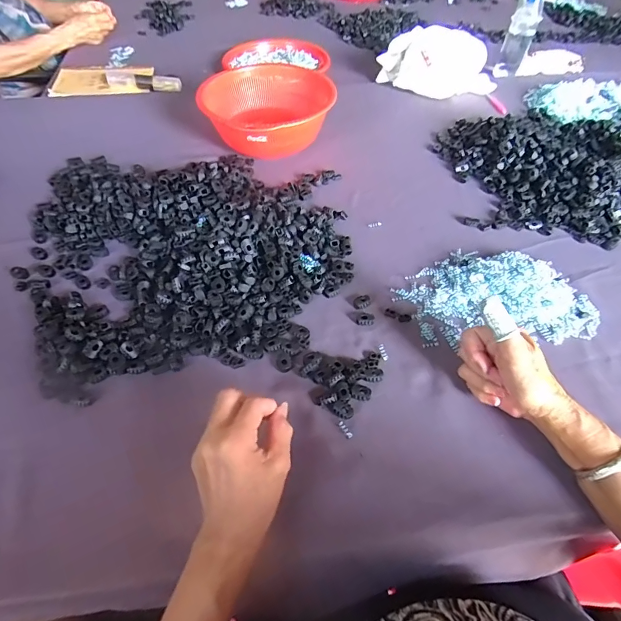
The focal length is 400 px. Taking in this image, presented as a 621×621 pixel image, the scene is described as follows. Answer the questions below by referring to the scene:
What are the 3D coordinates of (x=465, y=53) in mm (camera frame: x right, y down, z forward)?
(324, -536, 835)

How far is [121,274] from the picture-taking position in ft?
1.765

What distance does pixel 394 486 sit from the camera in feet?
1.292

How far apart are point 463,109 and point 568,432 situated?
0.712m

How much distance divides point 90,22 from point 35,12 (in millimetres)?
210

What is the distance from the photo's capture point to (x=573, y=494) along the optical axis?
382 mm

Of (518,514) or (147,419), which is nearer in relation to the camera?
(518,514)

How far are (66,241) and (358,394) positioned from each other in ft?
1.529

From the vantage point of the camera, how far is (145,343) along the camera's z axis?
473 millimetres

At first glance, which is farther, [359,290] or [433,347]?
[359,290]

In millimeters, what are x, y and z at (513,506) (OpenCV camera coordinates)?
(195, 188, 383)

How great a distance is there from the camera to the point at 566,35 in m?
1.122

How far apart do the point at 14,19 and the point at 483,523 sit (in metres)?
1.499

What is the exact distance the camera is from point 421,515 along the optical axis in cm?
38.7

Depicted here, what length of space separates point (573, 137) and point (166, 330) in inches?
31.66

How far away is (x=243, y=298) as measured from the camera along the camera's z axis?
50.4cm

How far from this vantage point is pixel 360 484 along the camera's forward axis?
39.8cm

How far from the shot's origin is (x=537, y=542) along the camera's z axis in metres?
0.387

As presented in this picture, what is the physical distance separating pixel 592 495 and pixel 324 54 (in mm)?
1029

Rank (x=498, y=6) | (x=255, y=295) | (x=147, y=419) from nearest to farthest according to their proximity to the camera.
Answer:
(x=147, y=419)
(x=255, y=295)
(x=498, y=6)

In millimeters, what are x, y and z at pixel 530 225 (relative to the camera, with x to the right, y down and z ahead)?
(335, -130, 610)

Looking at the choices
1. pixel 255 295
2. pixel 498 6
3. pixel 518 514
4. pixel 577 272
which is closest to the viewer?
pixel 518 514

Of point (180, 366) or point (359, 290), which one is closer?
point (180, 366)
